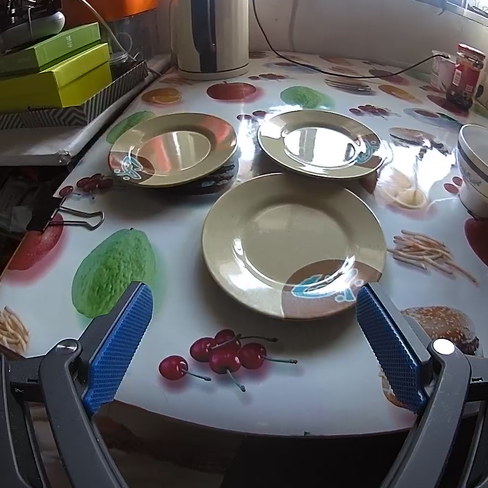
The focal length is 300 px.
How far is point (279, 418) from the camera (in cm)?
14.3
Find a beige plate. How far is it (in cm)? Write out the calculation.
Pixel: (292, 245)
Edges: (202, 229), (383, 265)
Size in the image = sqrt((383 - 202)^2 + (265 - 229)^2) = 185 px
Actual size: about 14.7 cm
Distance = focal length * actual size / size in the image = 300 * 14.7 / 185 = 23.8 cm
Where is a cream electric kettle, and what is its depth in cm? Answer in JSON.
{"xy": [209, 5], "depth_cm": 37.6}
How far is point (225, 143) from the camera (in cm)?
32.4
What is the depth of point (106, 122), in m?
0.45
